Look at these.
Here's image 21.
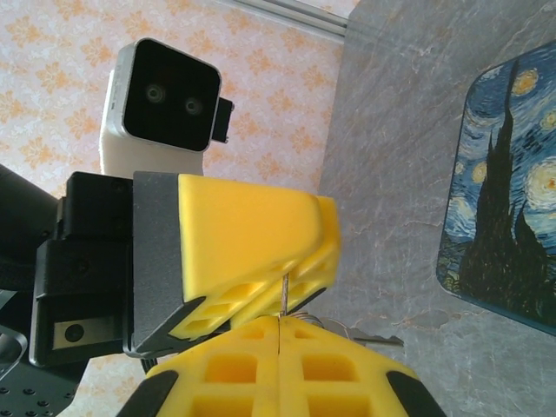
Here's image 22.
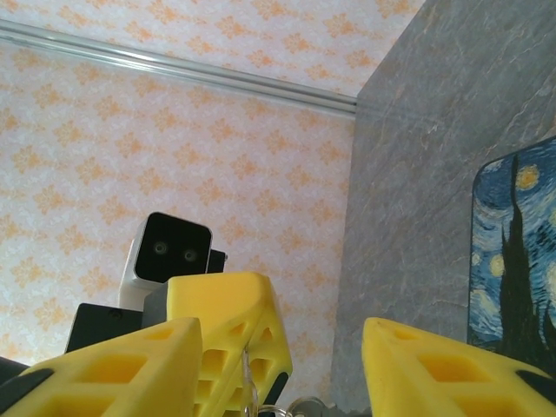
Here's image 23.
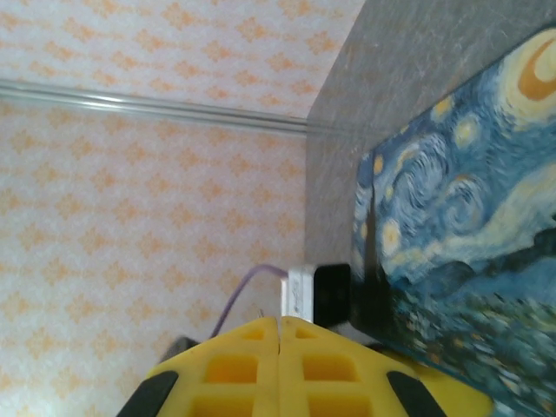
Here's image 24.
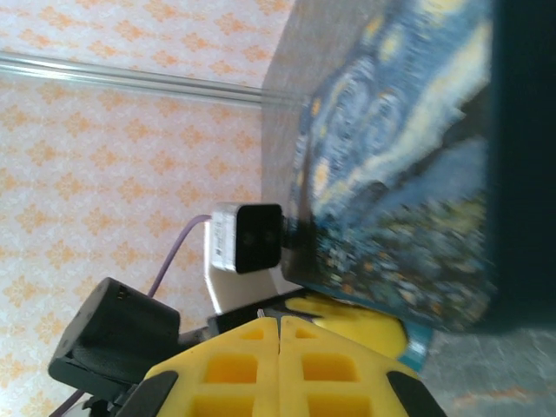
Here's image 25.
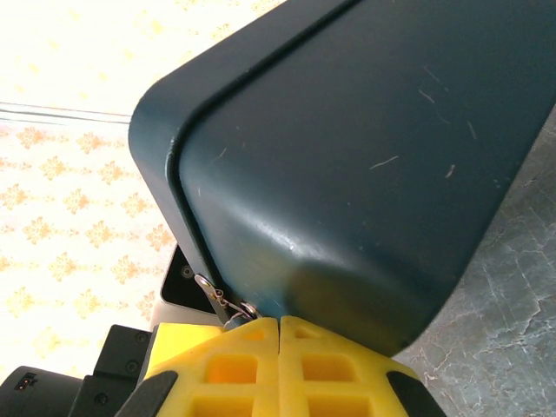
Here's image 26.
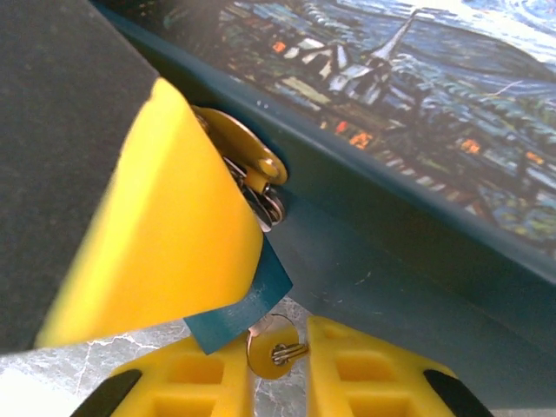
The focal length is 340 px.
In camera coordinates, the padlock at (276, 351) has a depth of 7.8cm.
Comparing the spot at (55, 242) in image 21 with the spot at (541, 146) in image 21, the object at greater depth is the spot at (541, 146) in image 21.
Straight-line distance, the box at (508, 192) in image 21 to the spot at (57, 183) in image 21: 71.1cm.
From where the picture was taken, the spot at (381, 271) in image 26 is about 8.0cm away.
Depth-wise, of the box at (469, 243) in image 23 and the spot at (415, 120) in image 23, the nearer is the box at (469, 243) in image 23.
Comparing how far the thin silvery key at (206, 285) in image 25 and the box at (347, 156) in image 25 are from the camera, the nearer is the box.
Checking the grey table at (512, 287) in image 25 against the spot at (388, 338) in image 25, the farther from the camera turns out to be the grey table at (512, 287) in image 25.
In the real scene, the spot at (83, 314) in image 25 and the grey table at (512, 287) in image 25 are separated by 73.7cm, point to point.
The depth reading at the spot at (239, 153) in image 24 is 83.3cm.
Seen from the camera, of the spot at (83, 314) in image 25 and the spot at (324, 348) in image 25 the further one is the spot at (83, 314) in image 25.
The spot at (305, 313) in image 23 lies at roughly 21.5cm from the camera.
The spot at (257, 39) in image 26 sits 6.4cm from the camera.
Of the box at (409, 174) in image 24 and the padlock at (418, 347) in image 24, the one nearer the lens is the box.
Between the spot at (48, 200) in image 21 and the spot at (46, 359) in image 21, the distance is 9.9cm.
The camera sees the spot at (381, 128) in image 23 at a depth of 40.7cm.
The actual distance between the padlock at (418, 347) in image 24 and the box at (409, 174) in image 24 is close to 8.4cm.
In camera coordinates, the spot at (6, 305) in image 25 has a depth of 65.2cm.
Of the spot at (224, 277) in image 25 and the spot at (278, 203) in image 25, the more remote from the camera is the spot at (224, 277) in image 25.
